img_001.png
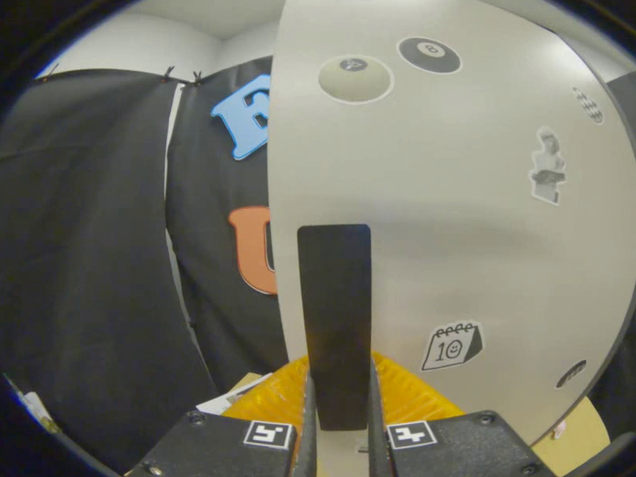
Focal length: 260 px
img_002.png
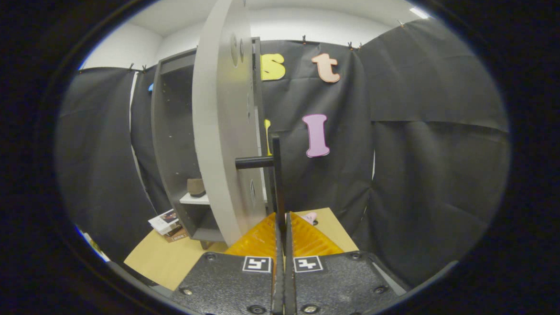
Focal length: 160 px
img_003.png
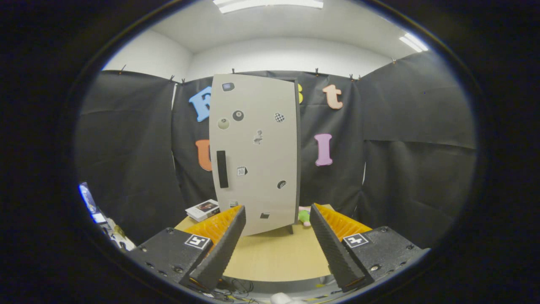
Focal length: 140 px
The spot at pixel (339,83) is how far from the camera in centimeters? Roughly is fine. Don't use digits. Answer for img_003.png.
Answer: one hundred centimetres
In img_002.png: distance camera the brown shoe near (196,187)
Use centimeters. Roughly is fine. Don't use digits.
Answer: nineteen centimetres
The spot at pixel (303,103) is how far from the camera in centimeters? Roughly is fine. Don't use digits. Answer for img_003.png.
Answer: one hundred two centimetres
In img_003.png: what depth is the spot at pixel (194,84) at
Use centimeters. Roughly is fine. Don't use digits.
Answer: ninety-eight centimetres
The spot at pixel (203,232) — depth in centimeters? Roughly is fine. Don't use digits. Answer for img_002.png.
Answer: twenty centimetres
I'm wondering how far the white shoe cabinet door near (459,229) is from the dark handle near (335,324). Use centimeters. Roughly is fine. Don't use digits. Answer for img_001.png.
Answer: nine centimetres
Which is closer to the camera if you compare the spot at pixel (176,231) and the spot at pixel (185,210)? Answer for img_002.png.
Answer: the spot at pixel (185,210)
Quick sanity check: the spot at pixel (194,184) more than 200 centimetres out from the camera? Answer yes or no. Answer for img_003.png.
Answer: no
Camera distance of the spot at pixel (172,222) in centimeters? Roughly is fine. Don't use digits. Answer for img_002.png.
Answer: twenty-three centimetres
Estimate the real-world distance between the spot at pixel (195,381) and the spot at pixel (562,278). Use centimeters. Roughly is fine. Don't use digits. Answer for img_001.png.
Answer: one hundred seventeen centimetres
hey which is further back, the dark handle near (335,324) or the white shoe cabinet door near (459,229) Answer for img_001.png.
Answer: the white shoe cabinet door
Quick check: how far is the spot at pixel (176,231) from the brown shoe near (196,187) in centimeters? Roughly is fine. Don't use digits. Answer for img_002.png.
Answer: sixteen centimetres
